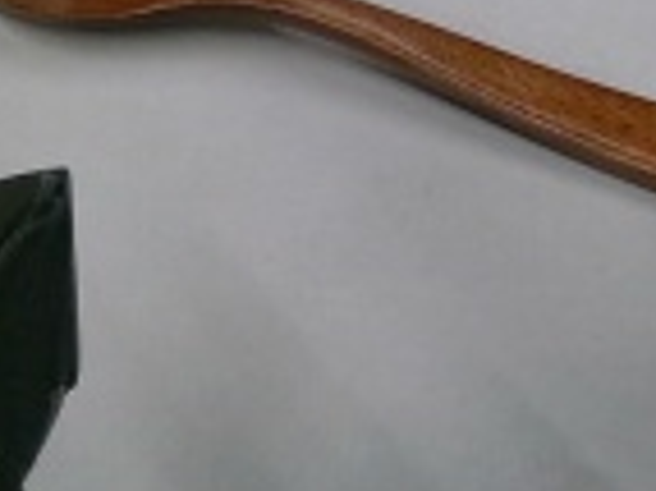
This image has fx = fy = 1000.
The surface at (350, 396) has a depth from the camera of 5 inches.
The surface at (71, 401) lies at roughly 6 inches from the camera.
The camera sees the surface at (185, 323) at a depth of 6 inches.
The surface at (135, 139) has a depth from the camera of 7 inches.
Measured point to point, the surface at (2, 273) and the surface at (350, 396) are 3 inches apart.
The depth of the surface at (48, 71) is 7 inches.
